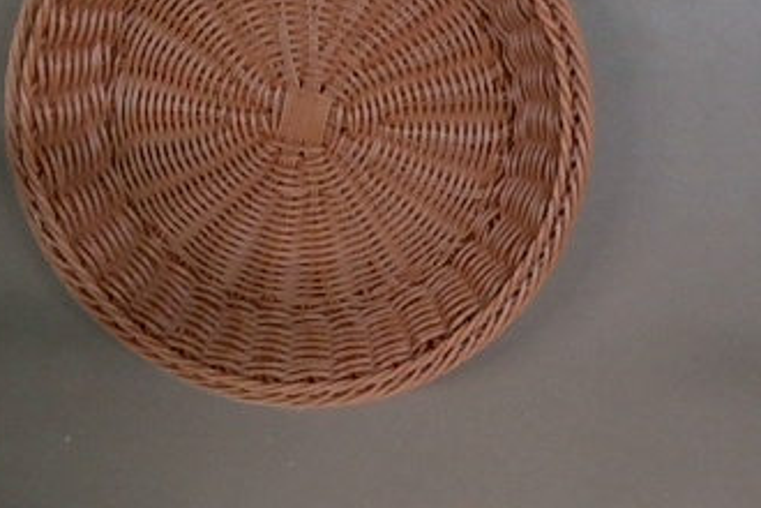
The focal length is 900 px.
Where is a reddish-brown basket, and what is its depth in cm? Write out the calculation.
Location: (300, 77)
Opposite edges: (8, 111), (589, 111)
Size in the image = 589 - 8 = 581 px
Real size ≈ 28.8 cm
Depth = focal length × real size / size in the image = 900 × 28.8 / 581 = 44.6 cm
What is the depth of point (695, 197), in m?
0.506
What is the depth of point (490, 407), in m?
0.527
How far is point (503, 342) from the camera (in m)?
0.521
